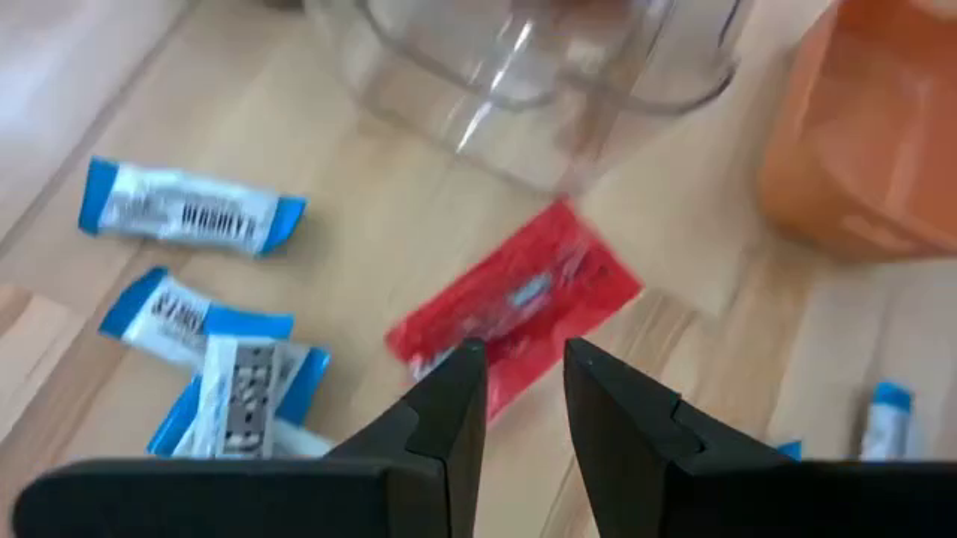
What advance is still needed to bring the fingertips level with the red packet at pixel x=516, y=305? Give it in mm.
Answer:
114 mm in the pointing direction.
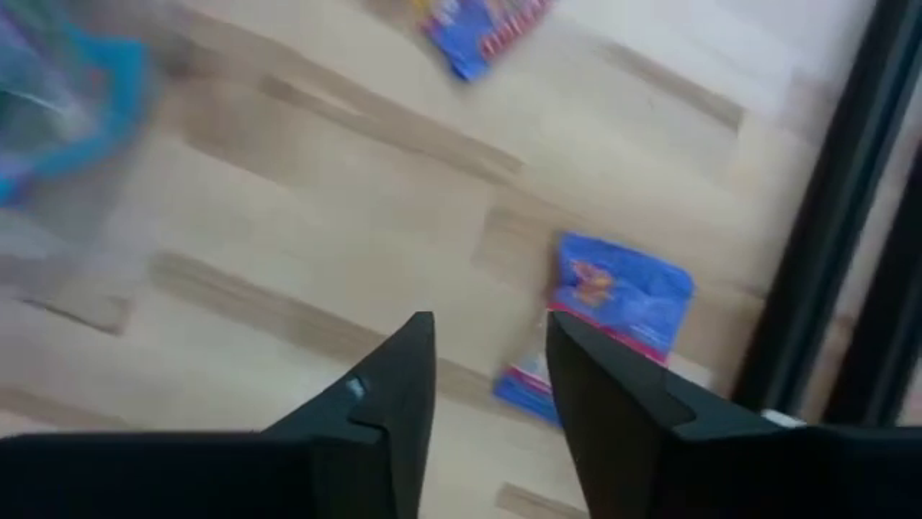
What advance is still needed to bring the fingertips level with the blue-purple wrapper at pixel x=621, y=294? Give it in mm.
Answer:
108 mm in the pointing direction.
